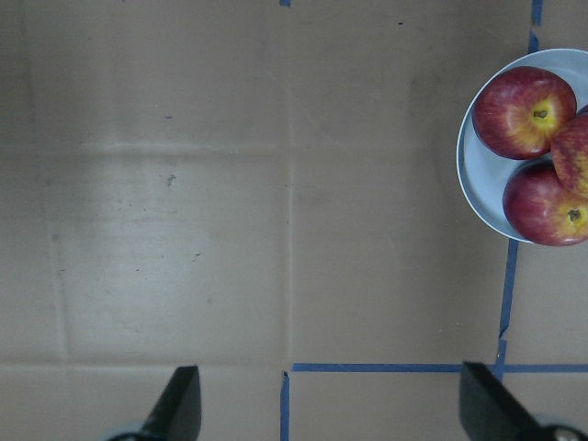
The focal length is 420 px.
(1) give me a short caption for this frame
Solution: Red apples in a pale dish
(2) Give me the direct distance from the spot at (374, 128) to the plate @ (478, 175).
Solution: 11.2 centimeters.
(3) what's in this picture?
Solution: A pale round dish of red apples sits at the right edge of a brown surface marked with blue tape, with dark gripper fingers at the bottom.
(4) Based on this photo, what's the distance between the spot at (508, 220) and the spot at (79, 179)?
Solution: 42.4 centimeters.
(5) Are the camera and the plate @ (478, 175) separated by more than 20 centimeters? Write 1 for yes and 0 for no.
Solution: 1
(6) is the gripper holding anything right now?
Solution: No, there's nothing between the gripper fingers.
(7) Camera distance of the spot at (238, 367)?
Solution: 46.9 centimeters.
